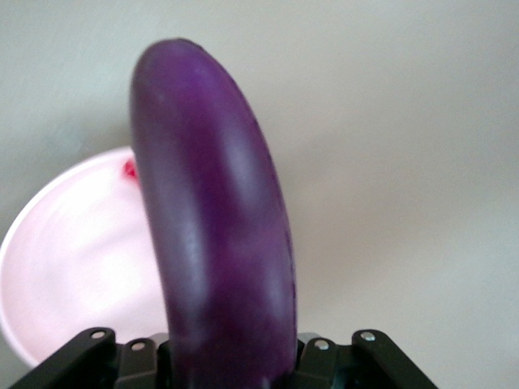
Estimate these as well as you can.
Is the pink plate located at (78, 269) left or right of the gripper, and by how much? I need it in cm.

12.3 cm to the left

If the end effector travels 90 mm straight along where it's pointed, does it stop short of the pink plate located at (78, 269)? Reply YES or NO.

NO

